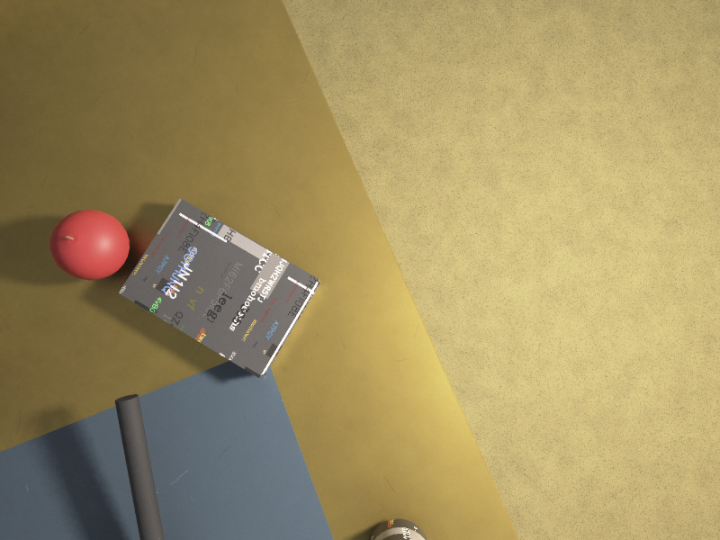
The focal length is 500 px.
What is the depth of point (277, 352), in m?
0.575
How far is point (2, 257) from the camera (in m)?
0.591
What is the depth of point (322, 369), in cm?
57.4
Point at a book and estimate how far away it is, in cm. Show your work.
Location: (220, 288)
Endpoints: (149, 244), (291, 330)
Span in the image = √((291 − 149)² + (330 − 244)²) = 166 px
Physical span ≈ 18.6 cm
Distance = focal length × physical span ÷ span in the image = 500 × 18.6 ÷ 166 = 56.0 cm
